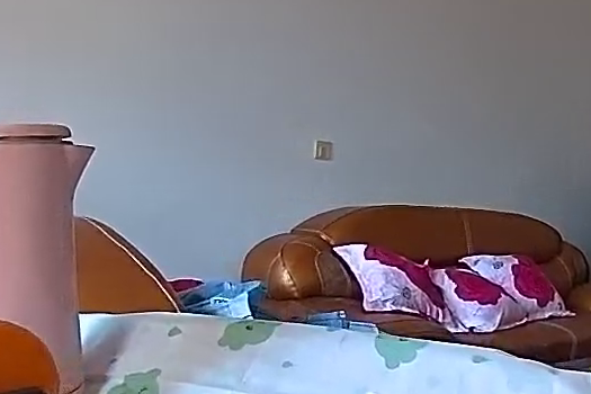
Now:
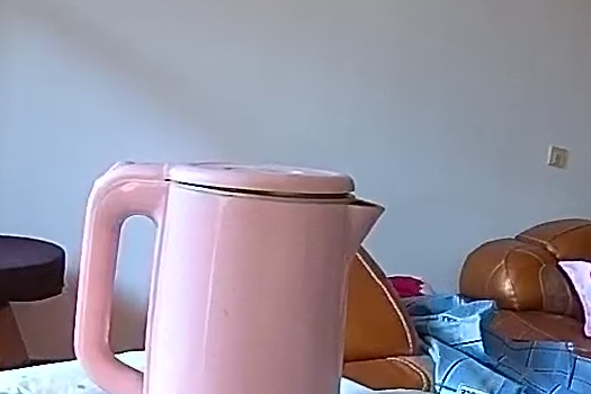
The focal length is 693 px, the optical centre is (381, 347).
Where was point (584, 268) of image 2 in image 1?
[358, 249]
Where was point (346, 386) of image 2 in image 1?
[93, 316]
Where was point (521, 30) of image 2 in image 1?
[279, 34]
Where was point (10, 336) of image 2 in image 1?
out of view
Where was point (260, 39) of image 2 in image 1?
[31, 70]
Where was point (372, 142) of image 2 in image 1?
[143, 157]
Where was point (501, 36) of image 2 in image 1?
[259, 41]
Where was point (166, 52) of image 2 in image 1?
out of view
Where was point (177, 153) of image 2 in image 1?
out of view
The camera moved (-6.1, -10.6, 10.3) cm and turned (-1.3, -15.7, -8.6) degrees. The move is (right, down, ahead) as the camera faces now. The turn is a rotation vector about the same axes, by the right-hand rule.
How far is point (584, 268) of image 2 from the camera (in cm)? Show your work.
Same point in image 1: (358, 249)
Lens distortion: too large to triangulate
Depth by eye ≈ 259.5 cm
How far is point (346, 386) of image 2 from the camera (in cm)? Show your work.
Same point in image 1: (93, 316)
Lens distortion: too large to triangulate
Depth by eye ≈ 58.1 cm
